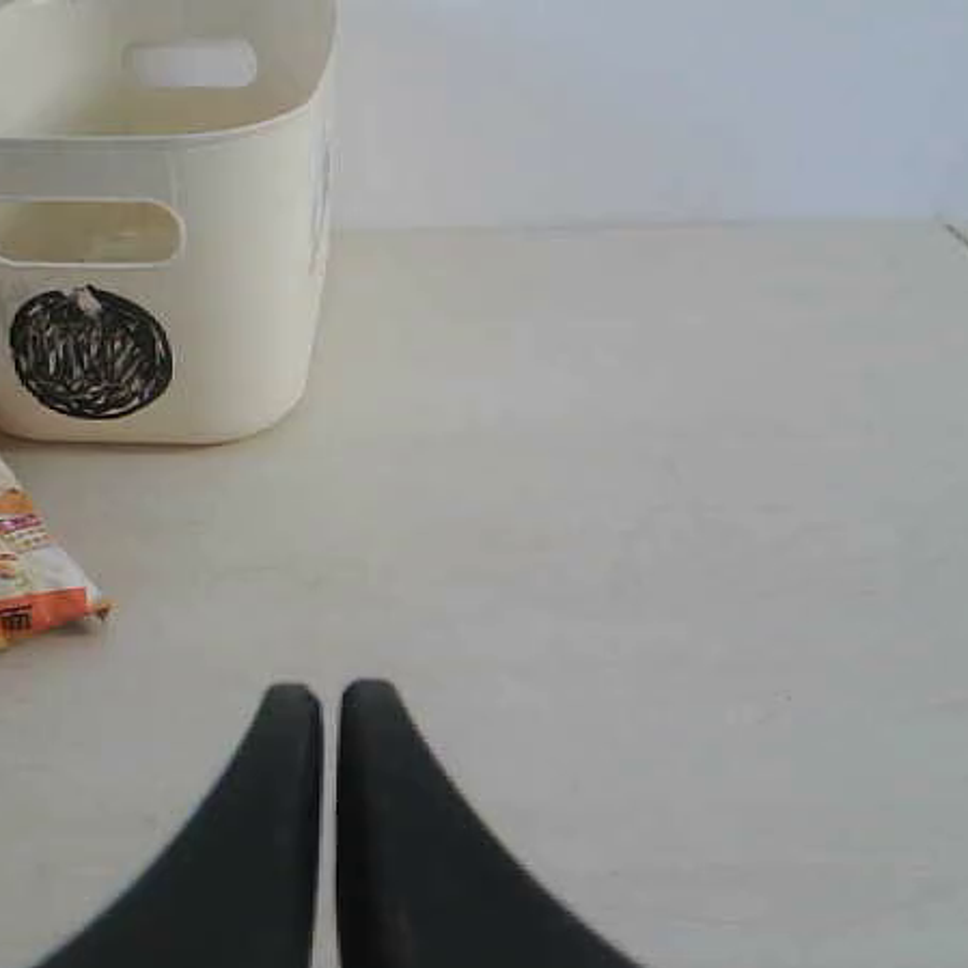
For the fingers to line up with the circle bin at <111, 162>, the hand should shift 7.9 cm left.
In the camera picture, the vertical way to aim at the circle bin at <111, 162> is up.
The along-axis distance from the fingertips to the circle bin at <111, 162> works out to 30.5 cm.
